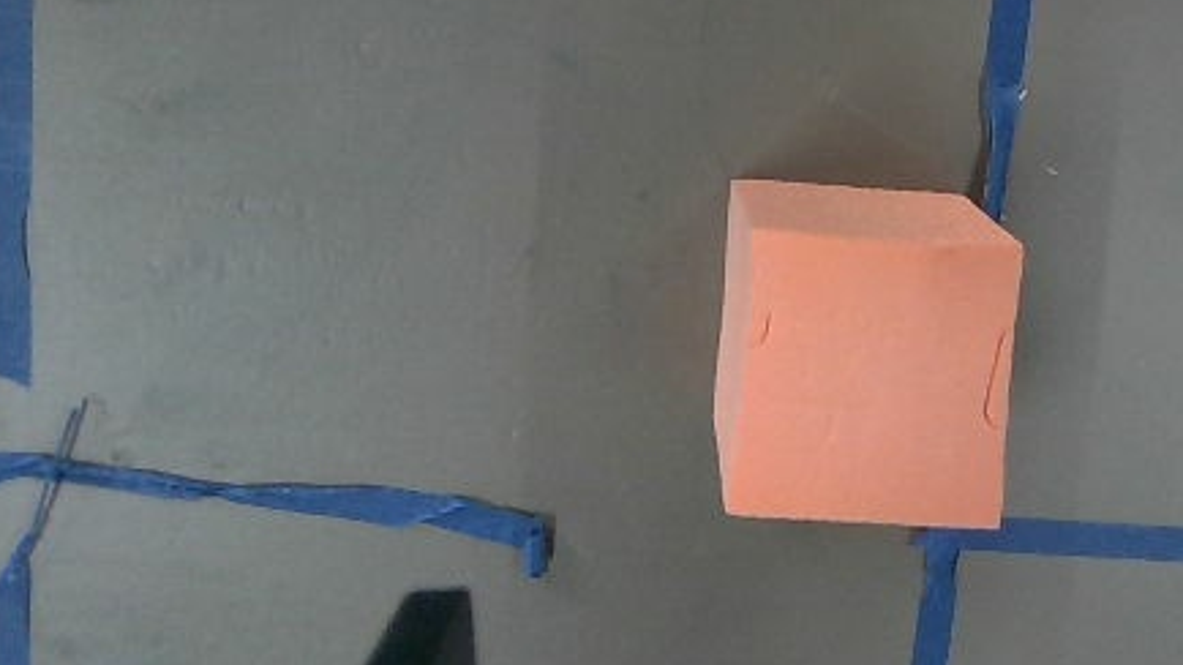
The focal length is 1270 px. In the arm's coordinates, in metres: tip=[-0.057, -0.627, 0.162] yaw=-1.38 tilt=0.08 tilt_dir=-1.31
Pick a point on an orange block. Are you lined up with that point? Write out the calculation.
Orange block: pixel (870, 301)
Going straight down, the gripper lands at: (779, 386)
Error right in the picture ≈ 0.019 m
Error up in the picture ≈ 0.018 m
Picture right, in the arm's axes = (cos(yaw), sin(yaw)) = (cos(-1.38), sin(-1.38)) = (0.190, -0.982)
Picture up, in the arm's axes = (-sin(yaw), cos(yaw)) = (0.982, 0.190)
Move = error right * picture right + error up * picture up = 0.019 * (0.190, -0.982) + 0.018 * (0.982, 0.190) = (0.021, -0.015) m
Target = tip + move = (-0.057, -0.627) + (0.021, -0.015) = (-0.036, -0.642) m
Length of the move = sqrt(0.021^2 + (-0.015)^2) = 0.026 m
Lined up (within 0.02 m)? 0.026 >= 0.02, so no
